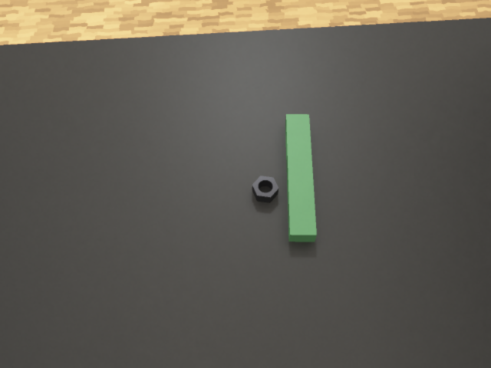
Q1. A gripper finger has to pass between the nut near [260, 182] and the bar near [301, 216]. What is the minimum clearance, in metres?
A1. roughly 0.01 metres

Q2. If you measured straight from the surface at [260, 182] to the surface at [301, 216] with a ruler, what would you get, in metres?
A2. roughly 0.06 metres

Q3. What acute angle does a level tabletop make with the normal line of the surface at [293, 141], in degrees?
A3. roughly 90 deg

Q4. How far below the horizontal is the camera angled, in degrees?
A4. roughly 59 deg

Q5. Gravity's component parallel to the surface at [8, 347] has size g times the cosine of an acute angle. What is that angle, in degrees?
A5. roughly 90 deg

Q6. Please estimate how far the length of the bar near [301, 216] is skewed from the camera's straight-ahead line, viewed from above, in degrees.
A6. roughly 1 deg

